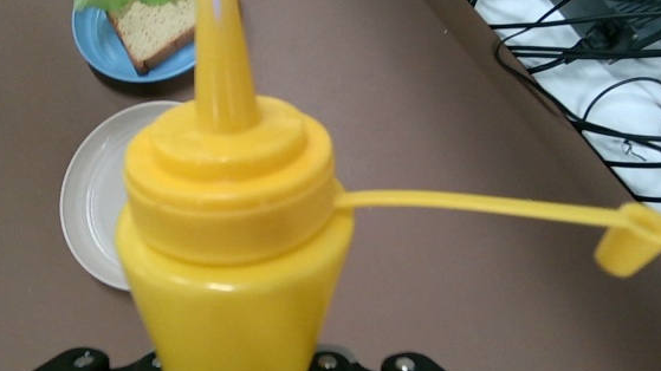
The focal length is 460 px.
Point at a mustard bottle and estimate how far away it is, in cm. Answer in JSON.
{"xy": [234, 235], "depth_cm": 6.7}
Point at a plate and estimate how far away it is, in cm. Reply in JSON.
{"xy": [92, 195], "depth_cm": 48.9}
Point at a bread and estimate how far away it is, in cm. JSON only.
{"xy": [153, 32], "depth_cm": 52.8}
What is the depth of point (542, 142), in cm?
46.8
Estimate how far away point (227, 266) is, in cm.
7.0
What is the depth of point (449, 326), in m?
0.425
